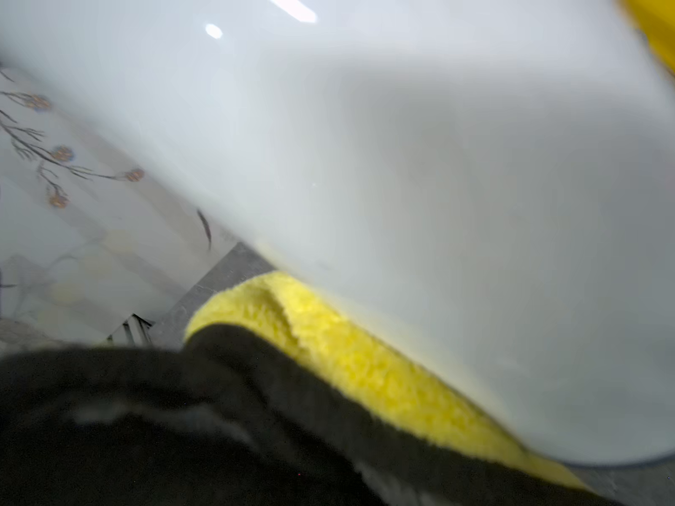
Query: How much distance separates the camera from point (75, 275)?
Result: About 50.8 centimeters.
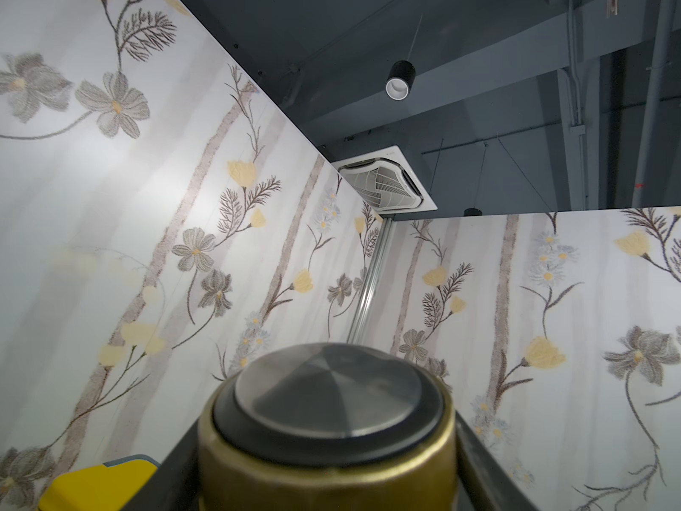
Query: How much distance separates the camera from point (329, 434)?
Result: About 6.3 centimeters.
